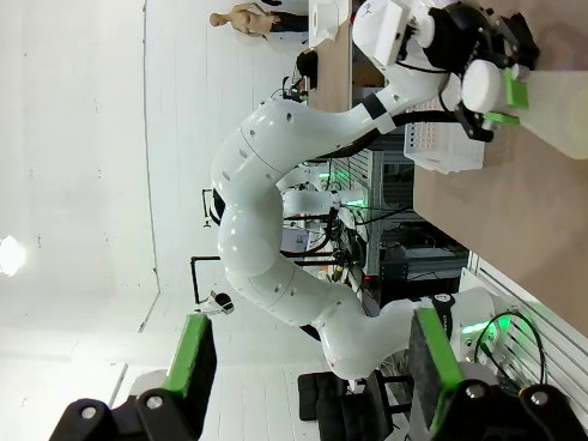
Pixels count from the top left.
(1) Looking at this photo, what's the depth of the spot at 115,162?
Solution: About 13.9 ft from the camera.
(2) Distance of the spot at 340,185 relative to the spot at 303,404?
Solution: Just about 5.3 ft.
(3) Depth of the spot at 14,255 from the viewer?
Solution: That's 10.1 ft.
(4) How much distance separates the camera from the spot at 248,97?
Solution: I'd estimate 14.2 ft.
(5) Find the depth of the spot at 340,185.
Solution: Approximately 7.9 ft.
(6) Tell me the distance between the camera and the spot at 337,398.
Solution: Around 8.6 ft.
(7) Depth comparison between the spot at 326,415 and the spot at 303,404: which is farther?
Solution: The farther one is the spot at 303,404.
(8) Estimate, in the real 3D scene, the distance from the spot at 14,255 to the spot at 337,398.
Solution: Just about 9.0 ft.
